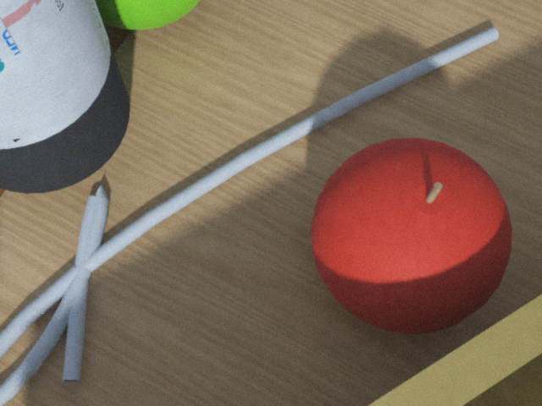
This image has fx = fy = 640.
Which is nearest the camera out of the surface at (301, 244) and the surface at (335, 249)? the surface at (335, 249)
I'd like to know the distance between the surface at (80, 163) and the surface at (335, 249). 11.5 cm
I'd like the distance from the camera to the surface at (290, 126). 28.1 cm
The surface at (301, 244) to the surface at (89, 235), how far? 8.5 cm
